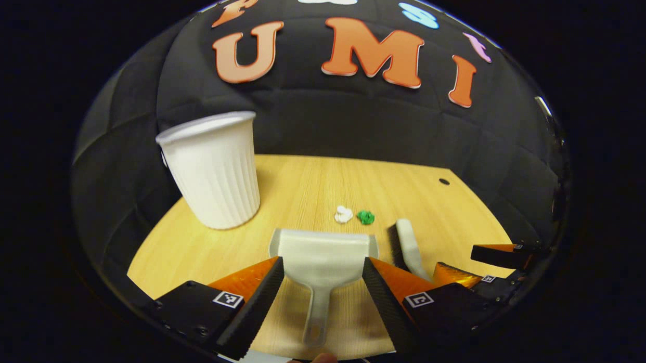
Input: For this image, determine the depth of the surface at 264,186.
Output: 17.7 inches.
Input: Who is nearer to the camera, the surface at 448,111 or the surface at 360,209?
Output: The surface at 360,209.
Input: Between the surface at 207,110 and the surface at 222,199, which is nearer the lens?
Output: The surface at 222,199.
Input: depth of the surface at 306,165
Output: 22.5 inches.
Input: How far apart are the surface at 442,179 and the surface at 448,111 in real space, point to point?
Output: 12.4 inches.
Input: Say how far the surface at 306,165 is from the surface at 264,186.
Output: 7.2 inches.
